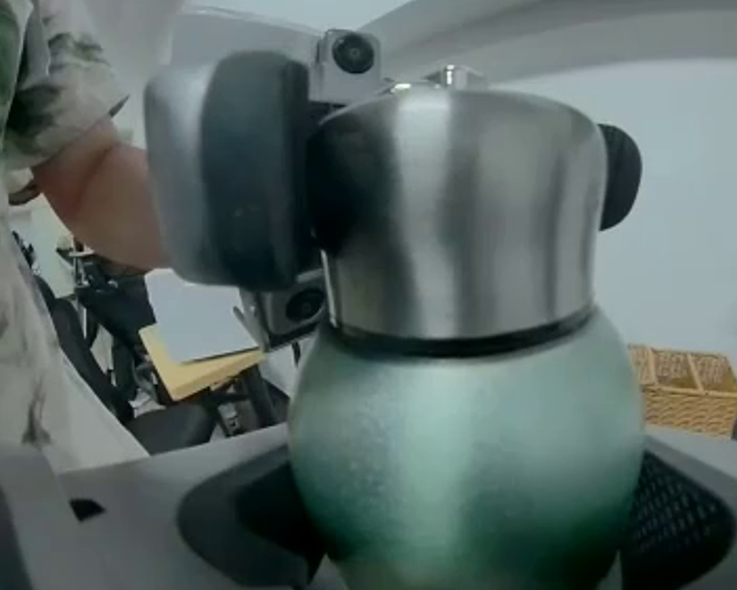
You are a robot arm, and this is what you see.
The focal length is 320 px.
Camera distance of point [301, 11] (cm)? 77
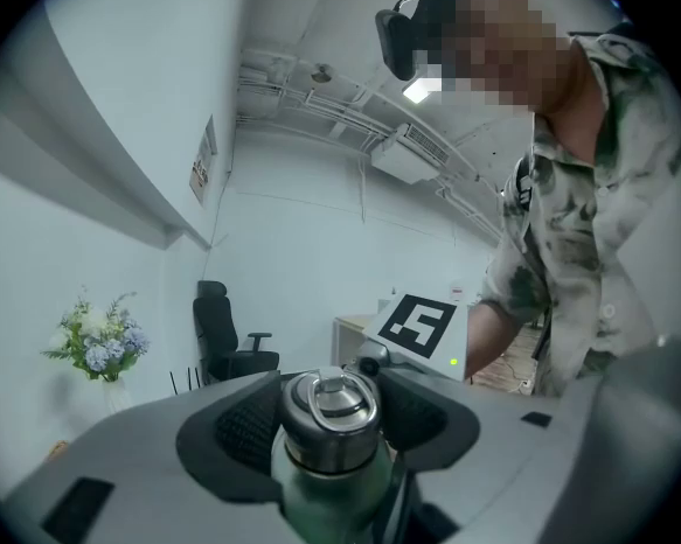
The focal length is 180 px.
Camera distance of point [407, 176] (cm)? 270
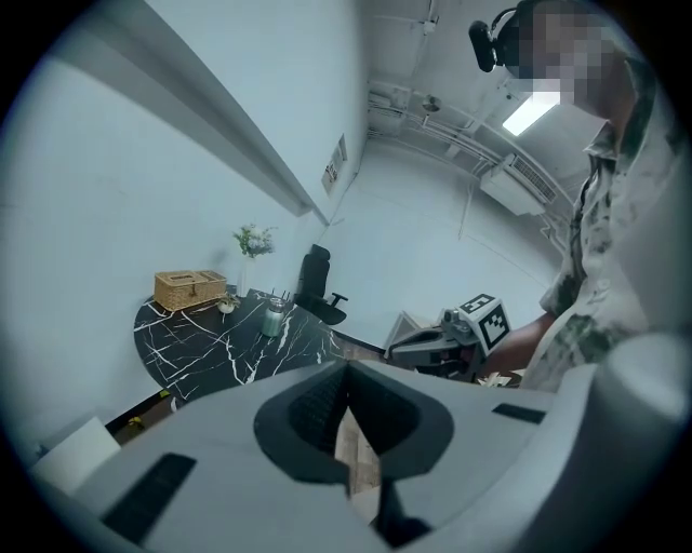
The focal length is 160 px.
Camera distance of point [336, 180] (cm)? 184
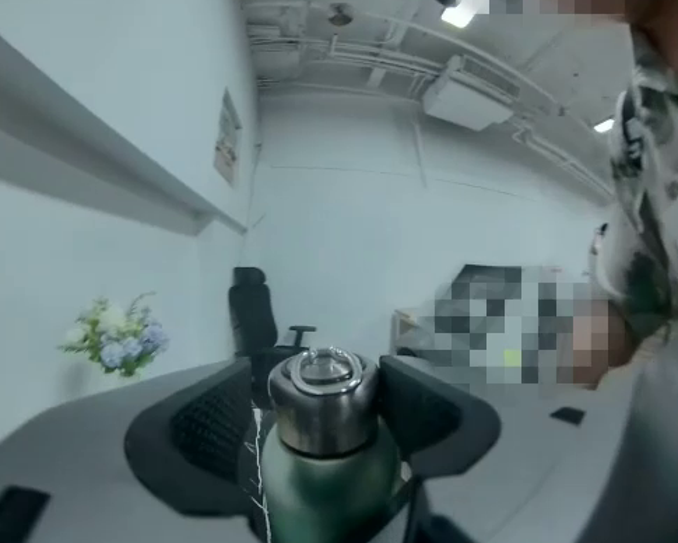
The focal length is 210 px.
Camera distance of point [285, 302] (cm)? 194
